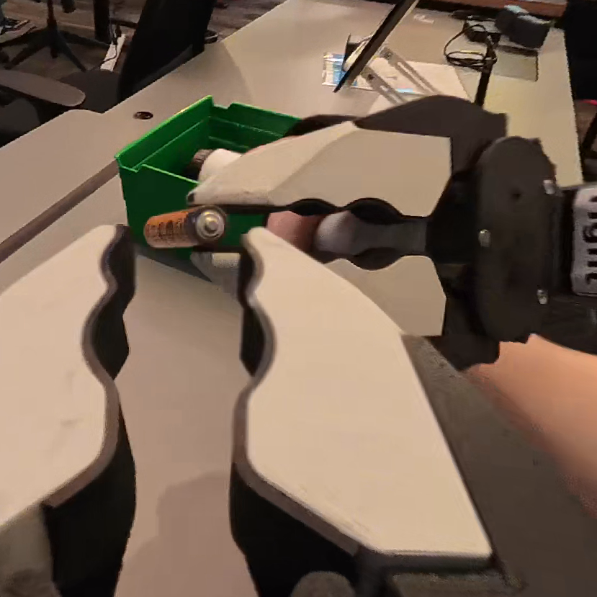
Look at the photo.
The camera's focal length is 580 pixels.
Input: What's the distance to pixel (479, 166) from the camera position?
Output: 21.0 cm
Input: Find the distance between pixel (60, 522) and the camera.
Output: 6.4 cm
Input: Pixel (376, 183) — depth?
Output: 18.1 cm
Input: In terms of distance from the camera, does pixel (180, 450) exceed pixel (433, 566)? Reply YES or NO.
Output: YES
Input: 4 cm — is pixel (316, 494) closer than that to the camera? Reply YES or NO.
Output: NO
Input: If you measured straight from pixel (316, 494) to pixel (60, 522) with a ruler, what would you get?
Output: 3.0 cm
